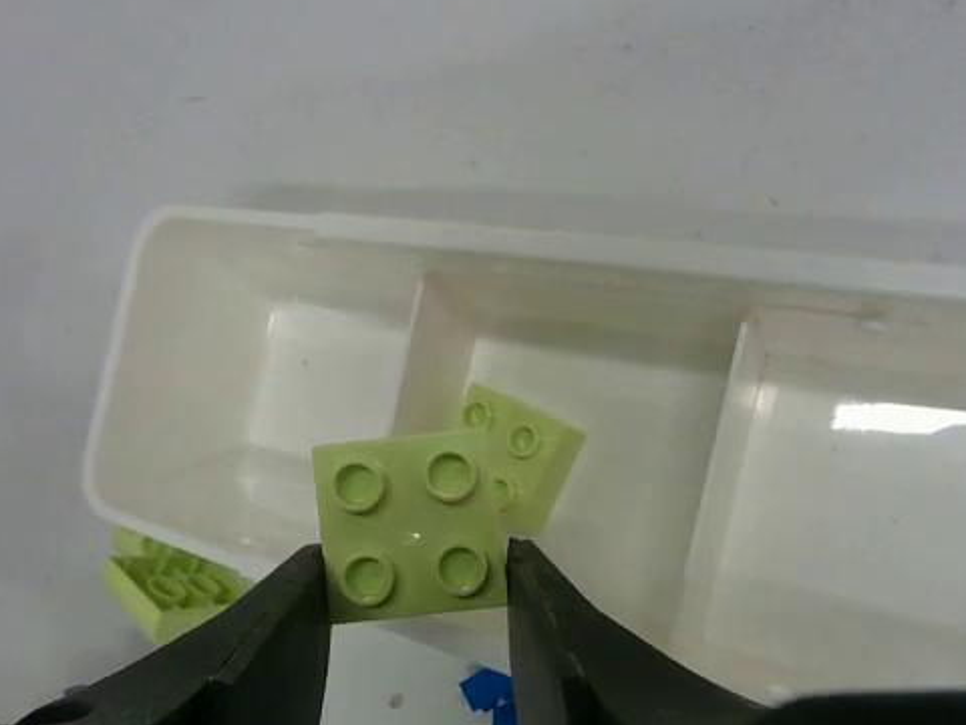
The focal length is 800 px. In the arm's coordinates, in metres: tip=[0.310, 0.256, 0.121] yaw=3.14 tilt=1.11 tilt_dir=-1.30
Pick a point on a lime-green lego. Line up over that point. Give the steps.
Lime-green lego: pixel (413, 540)
Where the gripper would land: (418, 559)
Offset right in the picture ≈ 0.007 m
Offset up in the picture ≈ 0.003 m
Picture right, in the arm's axes = (cos(yaw), sin(yaw)) = (cos(3.14), sin(3.14)) = (-1.000, 0.002)
Picture up, in the arm's axes = (-sin(yaw), cos(yaw)) = (-0.002, -1.000)
Move = offset right × picture right + offset up × picture up = 0.007 × (-1.000, 0.002) + 0.003 × (-0.002, -1.000) = (-0.007, -0.003) m
New position = tip + move = (0.310, 0.256) + (-0.007, -0.003) = (0.303, 0.253) m
Distance to move = √((-0.007)² + (-0.003)²) = 0.008 m
Lined up to begin with (within 0.02 m)? 0.008 < 0.02, so yes
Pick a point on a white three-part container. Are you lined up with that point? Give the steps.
White three-part container: pixel (826, 492)
Where the gripper would land: (418, 559)
Offset right in the picture ≈ 0.066 m
Offset up in the picture ≈ 0.018 m
Picture right, in the arm's axes = (cos(yaw), sin(yaw)) = (cos(3.14), sin(3.14)) = (-1.000, 0.002)
Picture up, in the arm's axes = (-sin(yaw), cos(yaw)) = (-0.002, -1.000)
Move = offset right × picture right + offset up × picture up = 0.066 × (-1.000, 0.002) + 0.018 × (-0.002, -1.000) = (-0.066, -0.018) m
New position = tip + move = (0.310, 0.256) + (-0.066, -0.018) = (0.244, 0.238) m
Distance to move = √((-0.066)² + (-0.018)²) = 0.068 m
Lined up (within 0.02 m)? 0.068 ≥ 0.02, so no
